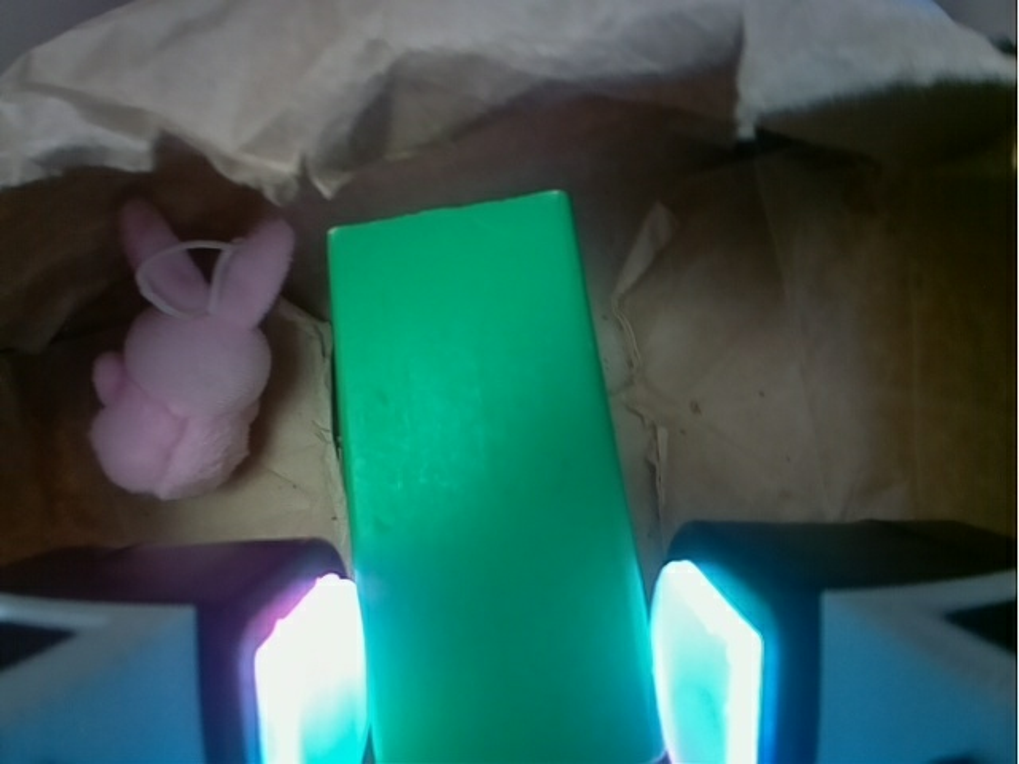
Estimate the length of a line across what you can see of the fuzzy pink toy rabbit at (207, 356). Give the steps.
True span ≈ 3.8 cm
Edges: (125, 341), (270, 369)
Span in the image = √((270 − 125)² + (369 − 341)²) = 148 px
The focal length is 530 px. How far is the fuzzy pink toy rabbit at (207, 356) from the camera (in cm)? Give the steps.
Distance from the camera = focal length × true span / span in the image = 530 × 3.8 / 148 = 13.6 cm
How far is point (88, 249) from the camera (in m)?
0.13
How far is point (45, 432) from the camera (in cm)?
16.7
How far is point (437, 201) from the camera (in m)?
0.16
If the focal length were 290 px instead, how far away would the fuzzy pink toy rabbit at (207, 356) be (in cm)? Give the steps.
Distance from the camera = focal length × true span / span in the image = 290 × 3.8 / 148 = 7.4 cm
